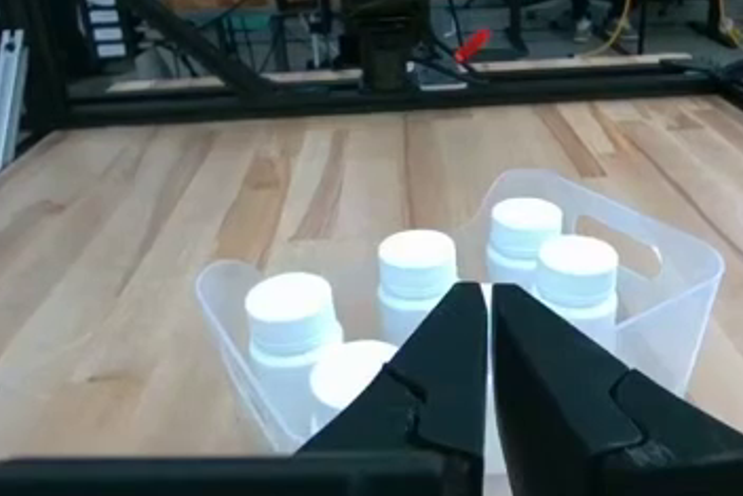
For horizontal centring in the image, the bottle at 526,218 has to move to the left.
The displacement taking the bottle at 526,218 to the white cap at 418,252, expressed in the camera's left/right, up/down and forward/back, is 5.1 centimetres left, 1.5 centimetres down and 1.7 centimetres back.
